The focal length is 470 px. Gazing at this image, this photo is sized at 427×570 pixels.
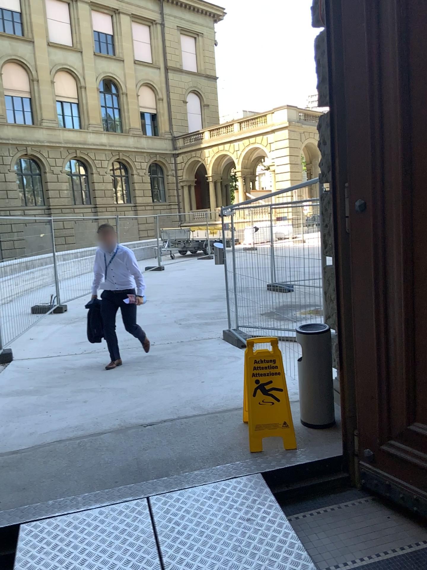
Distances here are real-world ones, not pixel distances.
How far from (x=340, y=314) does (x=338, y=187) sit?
66 cm

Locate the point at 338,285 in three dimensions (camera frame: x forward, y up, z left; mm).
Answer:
(2488, -33, -660)

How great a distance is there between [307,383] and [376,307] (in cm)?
91

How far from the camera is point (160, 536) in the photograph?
83.0 inches

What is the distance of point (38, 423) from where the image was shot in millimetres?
3455

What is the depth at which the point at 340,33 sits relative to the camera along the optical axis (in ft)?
7.37

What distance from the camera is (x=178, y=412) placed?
3.45 meters

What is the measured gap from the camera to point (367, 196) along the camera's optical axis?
225 cm

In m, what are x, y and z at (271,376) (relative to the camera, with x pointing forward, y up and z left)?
(2.88, -0.59, -0.36)

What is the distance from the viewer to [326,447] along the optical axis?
9.06 ft

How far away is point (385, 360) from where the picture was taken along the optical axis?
7.45ft

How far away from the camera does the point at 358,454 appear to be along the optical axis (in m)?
2.54

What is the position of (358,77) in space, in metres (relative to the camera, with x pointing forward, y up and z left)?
(2.19, 0.93, -0.67)

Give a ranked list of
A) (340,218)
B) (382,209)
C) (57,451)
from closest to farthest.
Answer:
(382,209) → (340,218) → (57,451)

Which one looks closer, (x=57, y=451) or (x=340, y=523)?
(x=340, y=523)

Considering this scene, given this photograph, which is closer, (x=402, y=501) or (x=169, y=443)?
(x=402, y=501)

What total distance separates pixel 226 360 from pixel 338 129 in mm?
3125

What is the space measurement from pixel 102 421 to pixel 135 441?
0.49 m

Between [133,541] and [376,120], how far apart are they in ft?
7.11

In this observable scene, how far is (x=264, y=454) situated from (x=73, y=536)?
1103 millimetres

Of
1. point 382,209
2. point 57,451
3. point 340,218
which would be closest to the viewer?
point 382,209

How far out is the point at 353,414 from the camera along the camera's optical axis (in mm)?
2541

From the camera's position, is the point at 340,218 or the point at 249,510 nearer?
the point at 249,510
